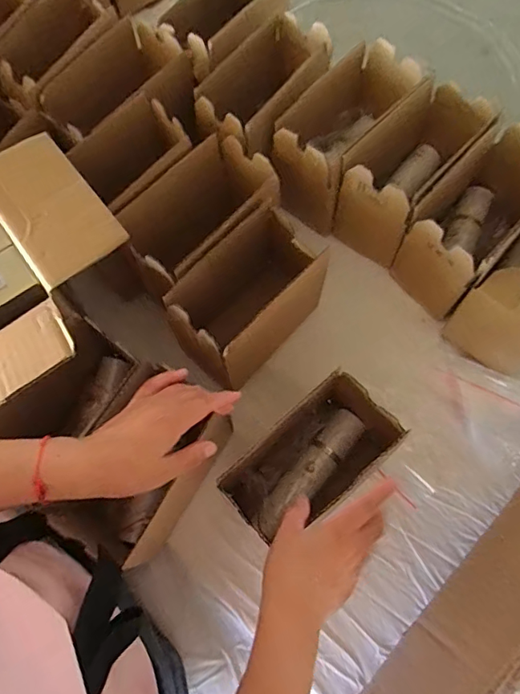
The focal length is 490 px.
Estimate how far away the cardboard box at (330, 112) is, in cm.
69.0
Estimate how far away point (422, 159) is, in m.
0.61
